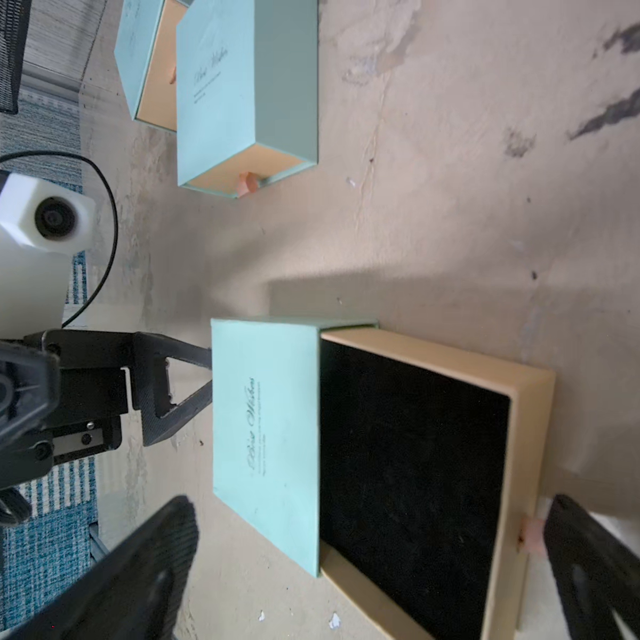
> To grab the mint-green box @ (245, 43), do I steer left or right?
The answer is left.
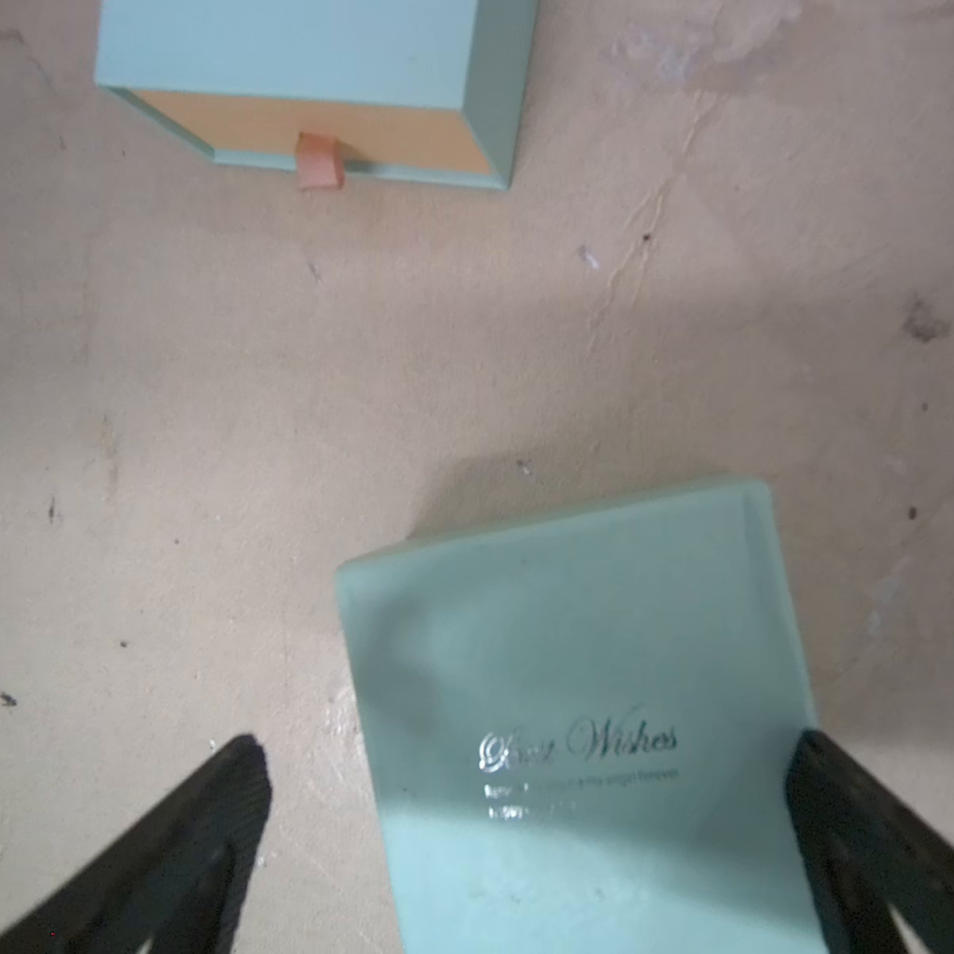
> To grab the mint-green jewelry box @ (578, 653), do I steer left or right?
The answer is right.
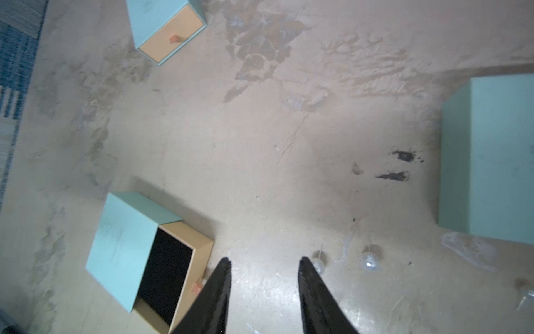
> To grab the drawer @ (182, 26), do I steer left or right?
The answer is left.
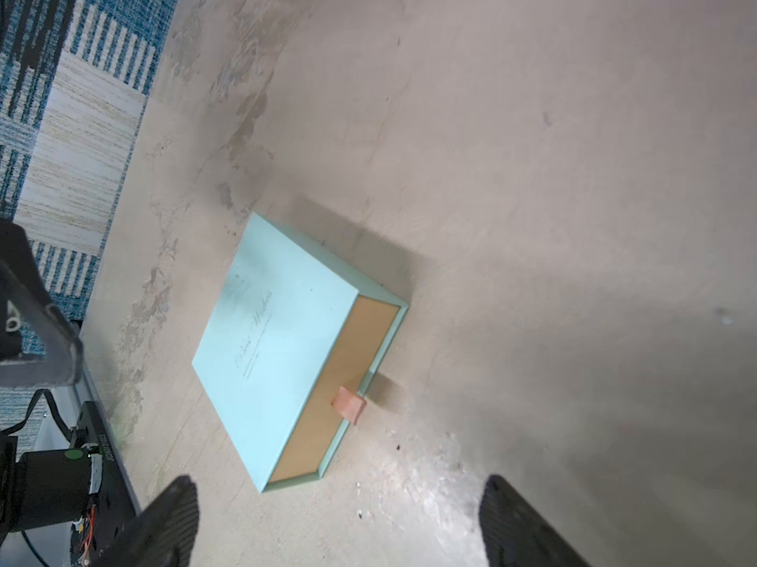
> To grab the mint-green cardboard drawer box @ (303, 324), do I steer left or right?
The answer is left.
